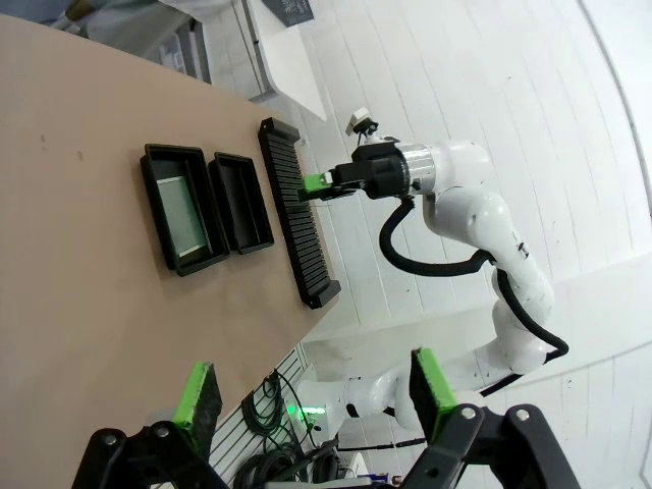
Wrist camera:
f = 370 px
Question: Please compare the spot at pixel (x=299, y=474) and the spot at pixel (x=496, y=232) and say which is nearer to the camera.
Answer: The spot at pixel (x=496, y=232).

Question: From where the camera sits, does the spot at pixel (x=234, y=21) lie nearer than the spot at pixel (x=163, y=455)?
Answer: No.

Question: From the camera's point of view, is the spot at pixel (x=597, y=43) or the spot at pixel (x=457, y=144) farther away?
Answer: The spot at pixel (x=597, y=43).

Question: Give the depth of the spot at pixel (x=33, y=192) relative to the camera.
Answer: Approx. 11.8 in.

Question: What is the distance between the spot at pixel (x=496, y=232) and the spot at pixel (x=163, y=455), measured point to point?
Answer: Approx. 20.9 in.

